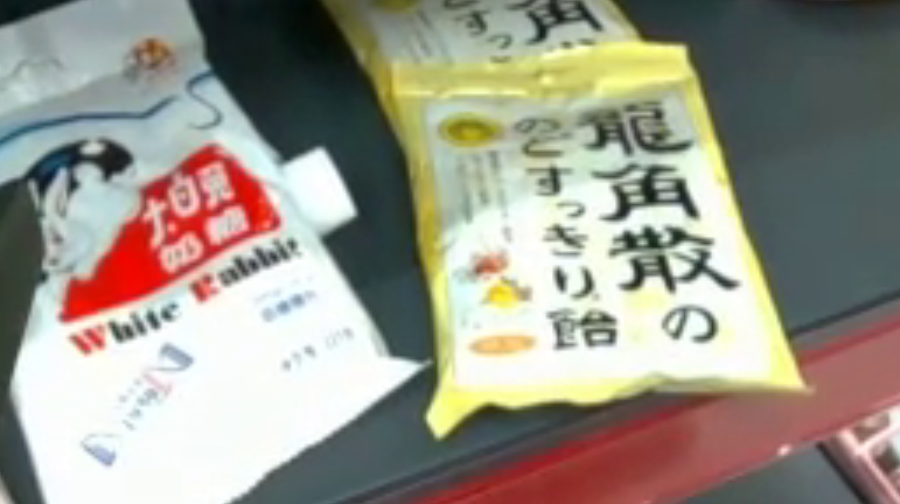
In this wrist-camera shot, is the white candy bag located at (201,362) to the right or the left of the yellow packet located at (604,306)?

left

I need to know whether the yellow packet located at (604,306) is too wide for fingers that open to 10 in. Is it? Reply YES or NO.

NO.

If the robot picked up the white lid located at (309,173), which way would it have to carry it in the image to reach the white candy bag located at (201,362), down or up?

down

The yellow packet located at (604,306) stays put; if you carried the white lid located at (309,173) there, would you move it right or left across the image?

right

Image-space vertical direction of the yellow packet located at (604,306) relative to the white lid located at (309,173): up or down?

down

